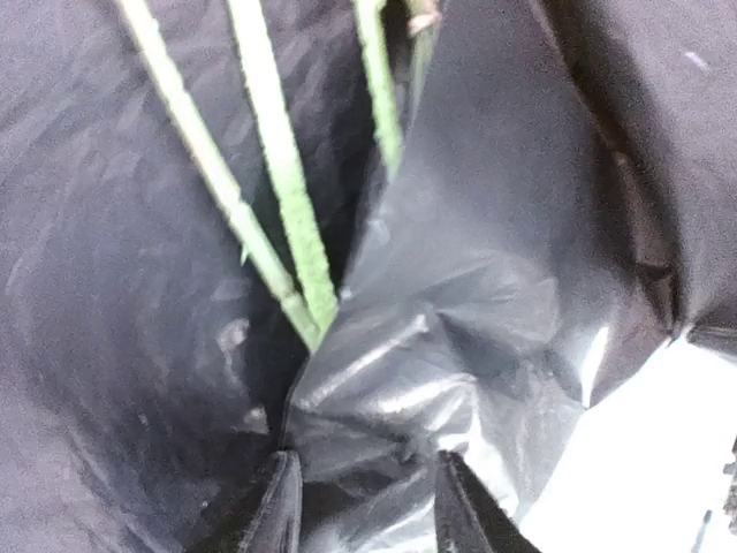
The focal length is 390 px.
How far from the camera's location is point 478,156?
0.115 meters

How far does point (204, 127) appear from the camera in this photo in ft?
0.279

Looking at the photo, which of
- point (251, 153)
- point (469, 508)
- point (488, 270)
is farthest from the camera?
point (488, 270)

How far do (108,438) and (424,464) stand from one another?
0.090m

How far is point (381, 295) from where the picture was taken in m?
0.107

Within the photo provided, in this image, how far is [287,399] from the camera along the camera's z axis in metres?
0.095

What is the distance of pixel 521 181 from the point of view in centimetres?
12.2

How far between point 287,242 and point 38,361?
0.068 meters

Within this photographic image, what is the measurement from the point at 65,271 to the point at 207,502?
0.066 m

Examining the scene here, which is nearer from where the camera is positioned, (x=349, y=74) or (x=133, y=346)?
(x=133, y=346)

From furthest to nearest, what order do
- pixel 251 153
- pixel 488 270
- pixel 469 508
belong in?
pixel 488 270 → pixel 251 153 → pixel 469 508

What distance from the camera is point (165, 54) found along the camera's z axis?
7.9cm

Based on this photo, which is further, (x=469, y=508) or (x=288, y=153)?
(x=288, y=153)

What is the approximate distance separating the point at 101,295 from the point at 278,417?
0.052m

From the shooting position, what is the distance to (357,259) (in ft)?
0.335

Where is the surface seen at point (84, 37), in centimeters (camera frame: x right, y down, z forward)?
(-7.0, -5.9, 6.9)

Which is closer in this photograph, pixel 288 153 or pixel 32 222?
pixel 32 222

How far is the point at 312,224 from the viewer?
0.096 meters

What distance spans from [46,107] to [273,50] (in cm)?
6.1

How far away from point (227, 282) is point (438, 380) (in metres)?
0.068

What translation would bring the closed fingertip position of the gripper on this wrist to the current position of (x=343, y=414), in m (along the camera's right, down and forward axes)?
(-0.006, -0.013, 0.009)

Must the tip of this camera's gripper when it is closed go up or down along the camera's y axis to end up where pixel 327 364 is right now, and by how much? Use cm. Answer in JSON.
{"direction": "up", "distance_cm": 2.8}

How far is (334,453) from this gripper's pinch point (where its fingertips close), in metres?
0.011

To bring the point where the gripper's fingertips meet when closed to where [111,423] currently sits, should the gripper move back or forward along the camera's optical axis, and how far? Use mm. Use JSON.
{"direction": "back", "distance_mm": 20}

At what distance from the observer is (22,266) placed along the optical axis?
64mm

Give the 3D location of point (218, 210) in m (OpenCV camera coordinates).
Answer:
(-0.035, -0.014, 0.087)

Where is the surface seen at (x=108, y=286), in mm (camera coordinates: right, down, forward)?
(-57, 3, 75)
